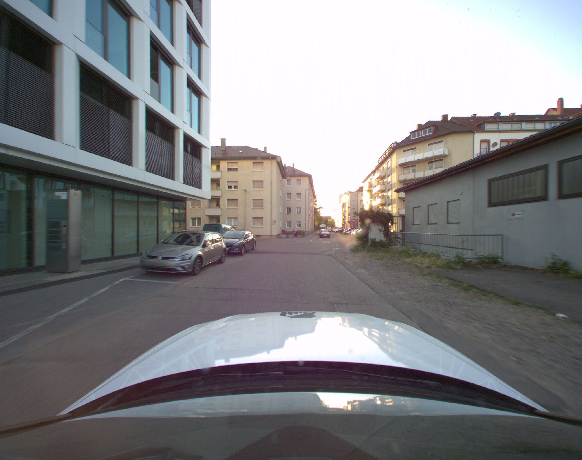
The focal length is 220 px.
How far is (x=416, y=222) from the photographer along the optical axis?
13007 millimetres

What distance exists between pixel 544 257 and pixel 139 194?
15999mm

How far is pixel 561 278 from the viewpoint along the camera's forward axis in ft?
17.9

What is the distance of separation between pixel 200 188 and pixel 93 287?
31.5 ft

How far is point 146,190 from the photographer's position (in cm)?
1044

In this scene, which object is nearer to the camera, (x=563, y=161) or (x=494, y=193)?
(x=563, y=161)

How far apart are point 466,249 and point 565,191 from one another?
3690 millimetres

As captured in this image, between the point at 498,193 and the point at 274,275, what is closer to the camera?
the point at 274,275

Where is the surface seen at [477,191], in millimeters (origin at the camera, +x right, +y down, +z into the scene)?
(7173, -1424, 8543)

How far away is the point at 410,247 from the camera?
11214mm

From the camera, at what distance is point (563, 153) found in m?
5.80

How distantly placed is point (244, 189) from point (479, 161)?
28.9m

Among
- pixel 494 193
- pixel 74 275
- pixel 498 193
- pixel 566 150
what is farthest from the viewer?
pixel 498 193

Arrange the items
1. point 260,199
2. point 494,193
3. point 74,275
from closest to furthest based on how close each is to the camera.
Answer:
point 74,275, point 494,193, point 260,199

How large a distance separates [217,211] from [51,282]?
90.5 feet

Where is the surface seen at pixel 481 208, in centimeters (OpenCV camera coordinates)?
(717, -77, 839)

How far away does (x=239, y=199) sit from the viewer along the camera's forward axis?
3279cm

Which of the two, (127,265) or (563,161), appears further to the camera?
(127,265)

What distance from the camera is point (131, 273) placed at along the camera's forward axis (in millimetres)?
7298

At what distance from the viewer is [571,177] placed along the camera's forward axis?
5665mm

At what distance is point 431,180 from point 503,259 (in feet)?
16.0

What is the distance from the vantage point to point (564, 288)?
458cm

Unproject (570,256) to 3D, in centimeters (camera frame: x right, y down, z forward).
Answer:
(715, 72, 565)
